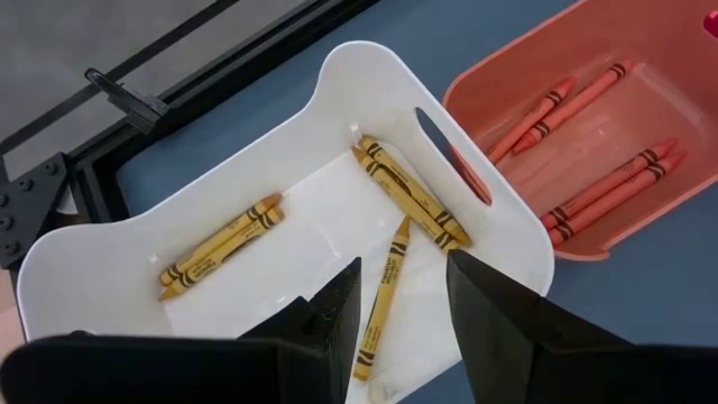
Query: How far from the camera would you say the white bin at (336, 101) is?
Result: 19.3 cm.
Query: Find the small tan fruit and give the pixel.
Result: Not in view.
